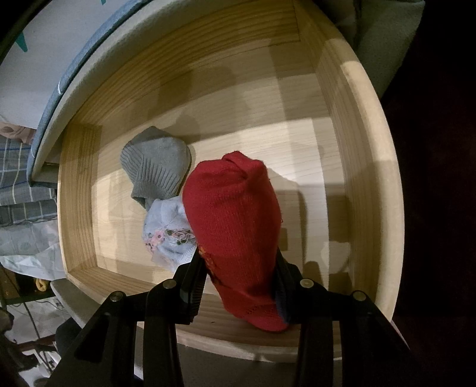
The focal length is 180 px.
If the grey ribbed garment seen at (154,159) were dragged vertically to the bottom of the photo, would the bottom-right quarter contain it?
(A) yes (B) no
(B)
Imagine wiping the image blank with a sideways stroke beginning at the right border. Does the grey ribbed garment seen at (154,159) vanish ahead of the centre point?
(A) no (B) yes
(A)
